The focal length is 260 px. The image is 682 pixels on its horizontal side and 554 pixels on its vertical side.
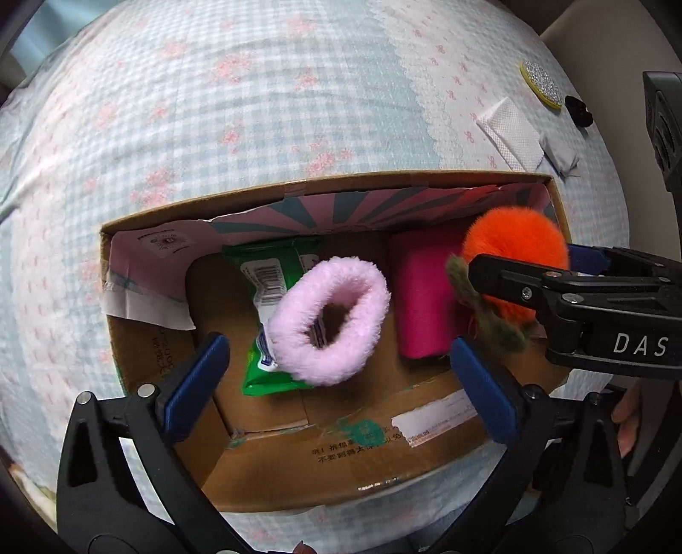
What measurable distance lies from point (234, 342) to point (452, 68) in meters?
0.389

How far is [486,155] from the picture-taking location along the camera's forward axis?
0.242m

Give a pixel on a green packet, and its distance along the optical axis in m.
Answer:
[265,294], 0.163 m

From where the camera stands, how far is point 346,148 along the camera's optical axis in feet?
0.690

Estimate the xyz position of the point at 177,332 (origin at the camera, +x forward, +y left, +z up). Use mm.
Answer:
(150, 112, -47)

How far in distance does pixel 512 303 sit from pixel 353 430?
0.140 metres

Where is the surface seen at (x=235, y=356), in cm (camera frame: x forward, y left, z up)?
(17.6, 7.9, -6.9)

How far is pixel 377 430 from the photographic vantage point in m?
0.159

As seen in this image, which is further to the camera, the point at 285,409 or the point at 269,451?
the point at 285,409

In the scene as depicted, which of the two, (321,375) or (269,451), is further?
(269,451)

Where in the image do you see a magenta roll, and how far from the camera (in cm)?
(422, 298), 18.0 cm

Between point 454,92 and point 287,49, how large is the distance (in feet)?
0.645

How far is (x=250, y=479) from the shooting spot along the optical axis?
0.115m

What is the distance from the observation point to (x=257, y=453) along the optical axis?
0.146 meters

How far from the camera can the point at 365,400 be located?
0.191 m

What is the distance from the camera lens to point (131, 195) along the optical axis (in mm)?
170

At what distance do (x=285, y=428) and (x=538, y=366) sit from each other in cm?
21.9

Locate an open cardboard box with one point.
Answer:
(341,463)

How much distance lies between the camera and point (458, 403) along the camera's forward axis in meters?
0.167

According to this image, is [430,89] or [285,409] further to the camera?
[430,89]

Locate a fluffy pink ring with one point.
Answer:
(330,321)
